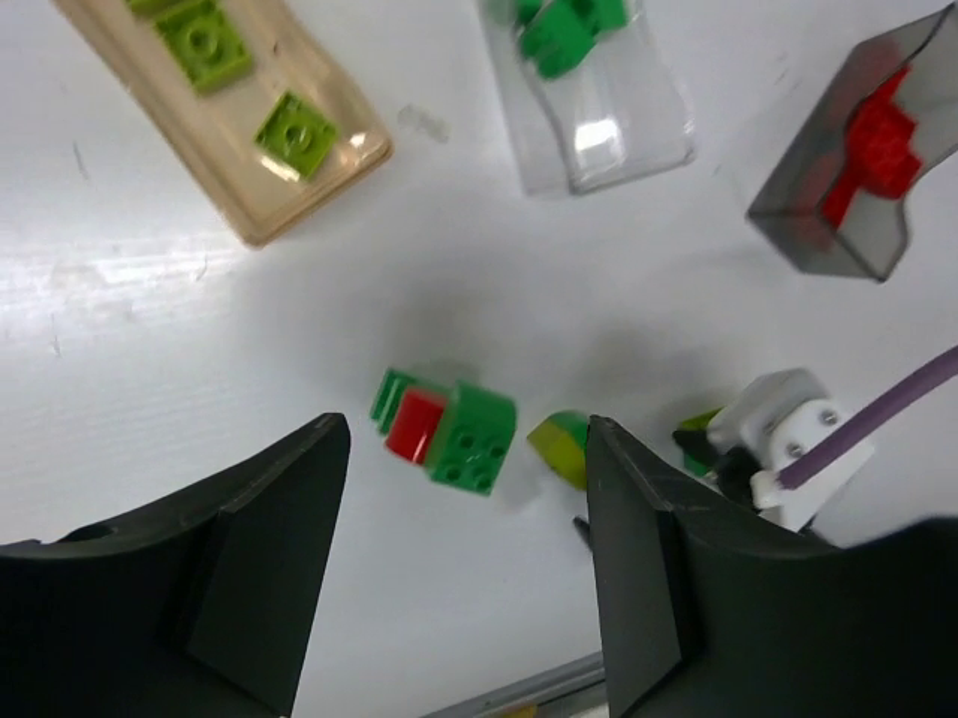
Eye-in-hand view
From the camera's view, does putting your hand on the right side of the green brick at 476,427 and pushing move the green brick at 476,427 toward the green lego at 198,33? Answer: Yes
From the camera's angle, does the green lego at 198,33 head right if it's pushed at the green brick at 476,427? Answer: Yes
